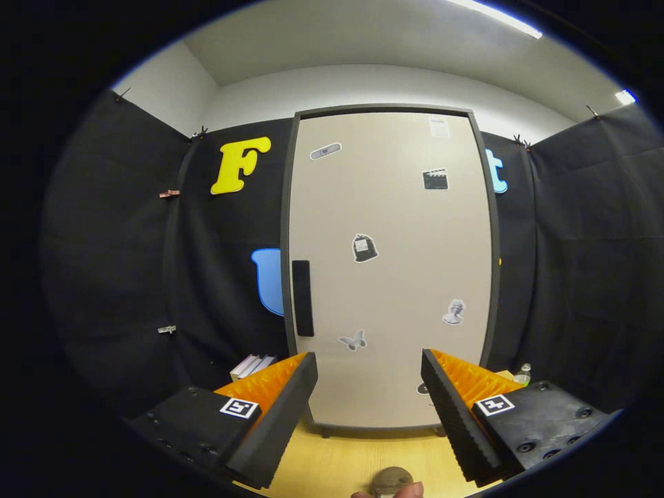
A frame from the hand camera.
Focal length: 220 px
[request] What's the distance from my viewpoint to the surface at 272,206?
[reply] 0.860 metres
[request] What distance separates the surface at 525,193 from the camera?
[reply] 0.758 metres
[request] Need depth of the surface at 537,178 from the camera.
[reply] 0.696 metres
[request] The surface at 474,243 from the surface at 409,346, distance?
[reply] 0.268 metres
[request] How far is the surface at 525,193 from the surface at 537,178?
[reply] 0.130 metres
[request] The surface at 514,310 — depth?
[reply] 0.765 metres
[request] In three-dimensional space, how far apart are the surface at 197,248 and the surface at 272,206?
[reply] 0.413 metres
